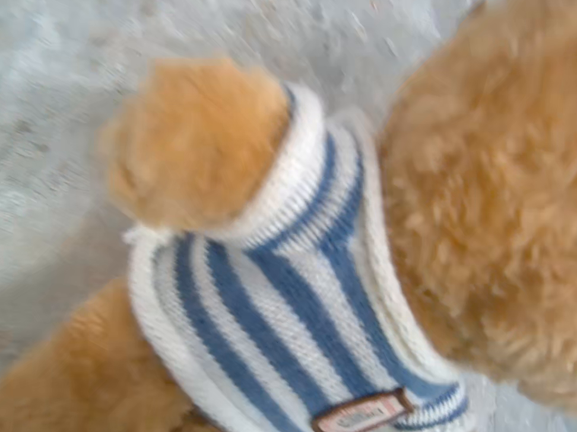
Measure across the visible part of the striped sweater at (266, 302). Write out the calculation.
Real span ~ 7.9 cm
Edge pixels: (152, 344), (390, 257)
Span in pixels = sqrt((390 - 152)**2 + (344 - 257)**2) = 253 px
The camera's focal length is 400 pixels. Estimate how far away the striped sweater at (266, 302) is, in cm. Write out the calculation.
Depth = focal length * real span / span in pixels = 400 * 7.9 / 253 = 12.5 cm
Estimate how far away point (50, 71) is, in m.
0.223
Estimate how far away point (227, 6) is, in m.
0.292
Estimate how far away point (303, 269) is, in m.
0.116
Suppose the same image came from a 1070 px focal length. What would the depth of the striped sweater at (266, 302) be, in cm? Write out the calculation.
Depth = focal length * real span / span in pixels = 1070 * 7.9 / 253 = 33.4 cm
